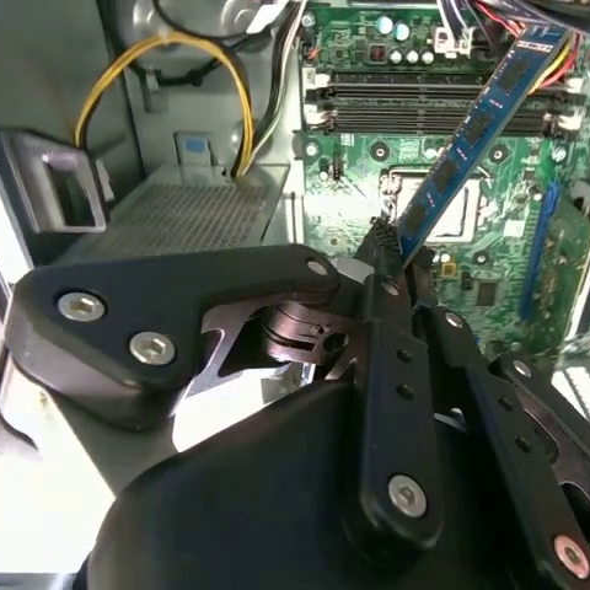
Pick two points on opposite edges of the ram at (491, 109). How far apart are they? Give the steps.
Real size ≈ 7.9 cm
Edges: (399, 239), (550, 27)
Size in pixels = √((550 - 399)² + (239 - 27)²) = 260 px
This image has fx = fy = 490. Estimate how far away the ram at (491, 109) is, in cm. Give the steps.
Distance = focal length × real size / size in pixels = 490 × 7.9 / 260 = 14.9 cm
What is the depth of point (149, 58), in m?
0.289
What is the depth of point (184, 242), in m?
0.225
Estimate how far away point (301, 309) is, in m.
0.110
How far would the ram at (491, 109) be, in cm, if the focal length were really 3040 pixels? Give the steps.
Distance = focal length × real size / size in pixels = 3040 × 7.9 / 260 = 92.4 cm
